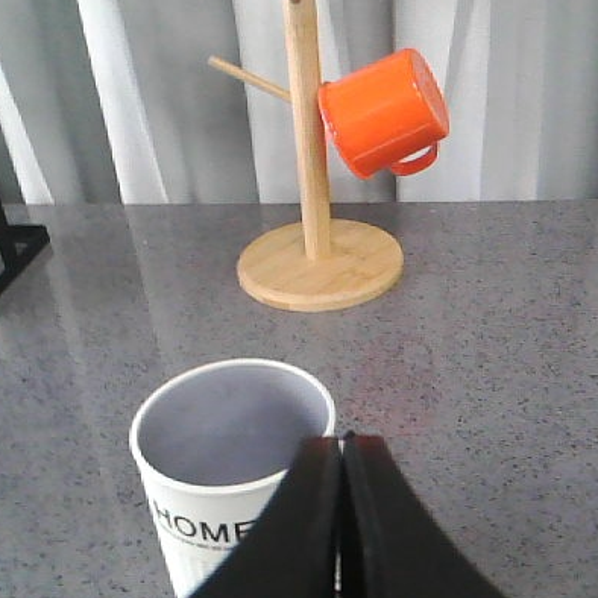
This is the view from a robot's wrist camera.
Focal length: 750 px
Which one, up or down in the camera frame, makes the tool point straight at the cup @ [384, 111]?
up
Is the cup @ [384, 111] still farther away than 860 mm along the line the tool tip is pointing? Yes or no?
no
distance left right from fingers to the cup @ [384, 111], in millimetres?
25 mm to the right
